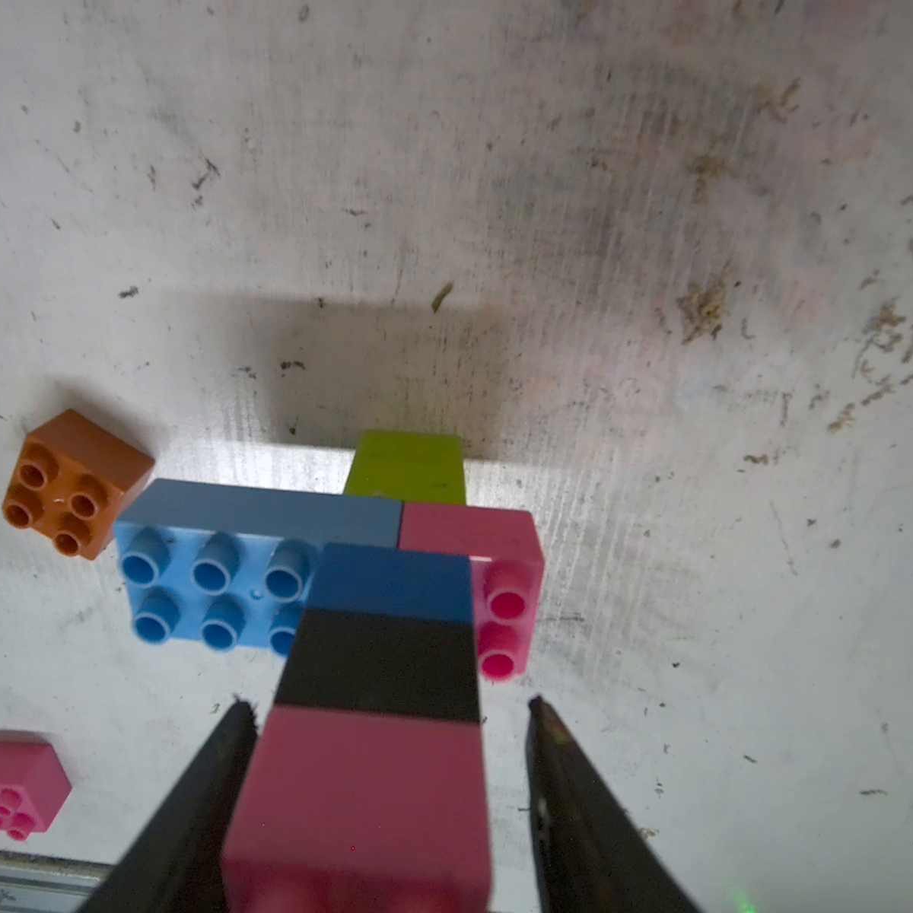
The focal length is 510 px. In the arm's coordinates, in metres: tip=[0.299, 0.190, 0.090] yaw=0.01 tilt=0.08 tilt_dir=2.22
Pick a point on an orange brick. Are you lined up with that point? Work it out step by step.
Orange brick: pixel (78, 480)
Spot straight below the gripper: (409, 504)
Offset right in the picture ≈ -0.100 m
Offset up in the picture ≈ 0.014 m
Picture right, in the arm's axes = (cos(yaw), sin(yaw)) = (cos(0.01), sin(0.01)) = (1.000, 0.010)
Picture up, in the arm's axes = (-sin(yaw), cos(yaw)) = (-0.010, 1.000)
Move = offset right × picture right + offset up × picture up = -0.100 × (1.000, 0.010) + 0.014 × (-0.010, 1.000) = (-0.100, 0.013) m
Goal = tip + move = (0.299, 0.190) + (-0.100, 0.013) = (0.199, 0.203) m
Distance to move = √((-0.100)² + 0.013²) = 0.101 m
Lined up (within 0.02 m)? 0.101 ≥ 0.02, so no
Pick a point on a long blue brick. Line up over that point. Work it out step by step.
Long blue brick: pixel (215, 546)
Spot straight below the gripper: (409, 504)
Offset right in the picture ≈ -0.042 m
Offset up in the picture ≈ 0.020 m (as if seen from straight overhead; perspective puts the point's pixel below the landing spot)
Picture right, in the arm's axes = (cos(yaw), sin(yaw)) = (cos(0.01), sin(0.01)) = (1.000, 0.010)
Picture up, in the arm's axes = (-sin(yaw), cos(yaw)) = (-0.010, 1.000)
Move = offset right × picture right + offset up × picture up = -0.042 × (1.000, 0.010) + 0.020 × (-0.010, 1.000) = (-0.042, 0.020) m
Goal = tip + move = (0.299, 0.190) + (-0.042, 0.020) = (0.257, 0.210) m
Distance to move = √((-0.042)² + 0.020²) = 0.047 m
Lined up already (within 0.02 m)? 0.047 ≥ 0.02, so no
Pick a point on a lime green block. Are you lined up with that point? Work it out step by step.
Lime green block: pixel (408, 467)
Spot straight below the gripper: (409, 504)
Offset right in the picture ≈ 0.000 m
Offset up in the picture ≈ 0.021 m
Picture right, in the arm's axes = (cos(yaw), sin(yaw)) = (cos(0.01), sin(0.01)) = (1.000, 0.010)
Picture up, in the arm's axes = (-sin(yaw), cos(yaw)) = (-0.010, 1.000)
Move = offset right × picture right + offset up × picture up = 0.000 × (1.000, 0.010) + 0.021 × (-0.010, 1.000) = (0.000, 0.021) m
Goal = tip + move = (0.299, 0.190) + (0.000, 0.021) = (0.299, 0.211) m
Distance to move = √(0.000² + 0.021²) = 0.021 m
Lined up (within 0.02 m)? 0.021 ≥ 0.02, so no
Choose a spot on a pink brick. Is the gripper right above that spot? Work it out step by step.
Pink brick: pixel (12, 784)
Spot straight below the gripper: (409, 504)
Offset right in the picture ≈ -0.166 m
Offset up in the picture ≈ -0.125 m
Picture right, in the arm's axes = (cos(yaw), sin(yaw)) = (cos(0.01), sin(0.01)) = (1.000, 0.010)
Picture up, in the arm's axes = (-sin(yaw), cos(yaw)) = (-0.010, 1.000)
Move = offset right × picture right + offset up × picture up = -0.166 × (1.000, 0.010) + (-0.125) × (-0.010, 1.000) = (-0.165, -0.127) m
Goal = tip + move = (0.299, 0.190) + (-0.165, -0.127) = (0.134, 0.063) m
Distance to move = √((-0.165)² + (-0.127)²) = 0.208 m
Lined up (within 0.02 m)? 0.208 ≥ 0.02, so no
